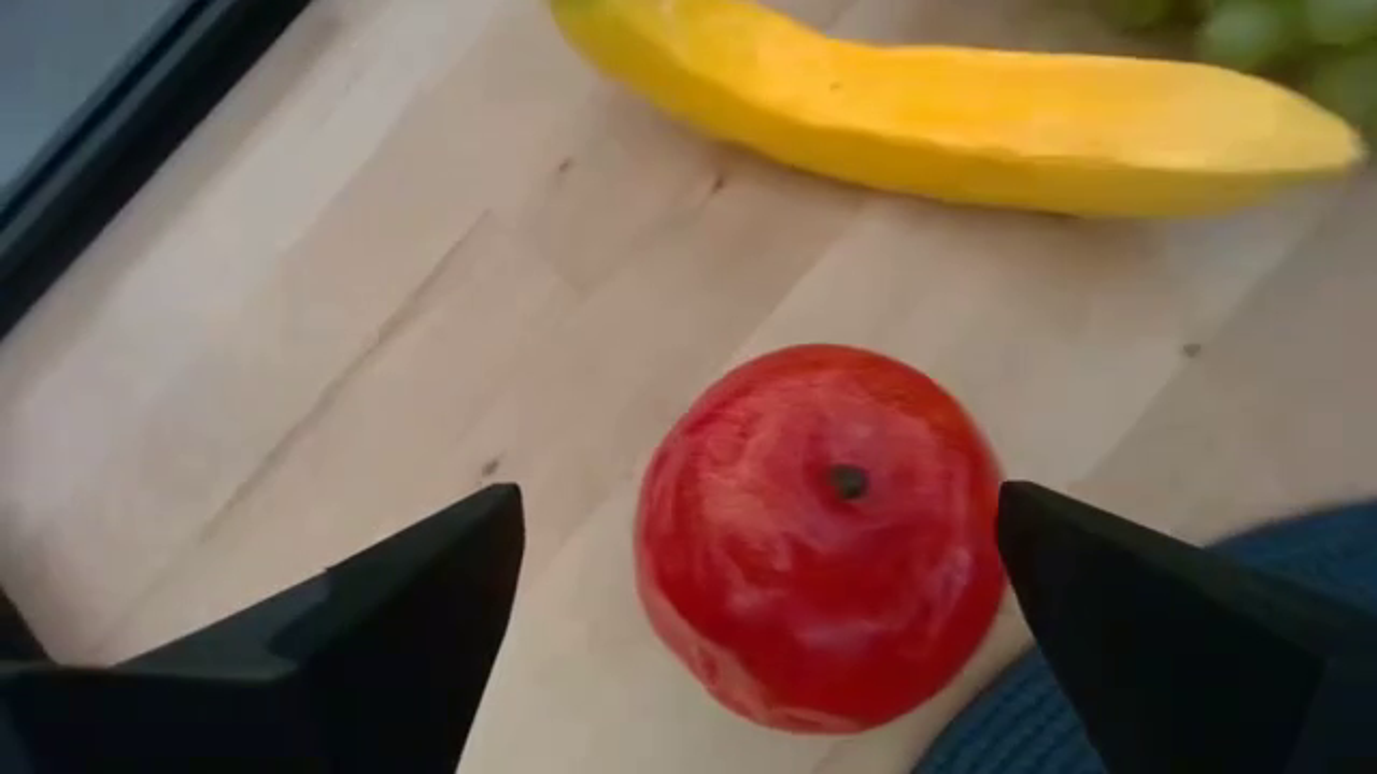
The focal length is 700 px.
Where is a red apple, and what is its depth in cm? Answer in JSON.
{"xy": [818, 534], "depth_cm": 12.0}
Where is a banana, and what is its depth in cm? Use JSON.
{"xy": [971, 119], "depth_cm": 16.8}
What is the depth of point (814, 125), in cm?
18.1
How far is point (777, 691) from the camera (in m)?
0.12
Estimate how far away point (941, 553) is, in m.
0.12
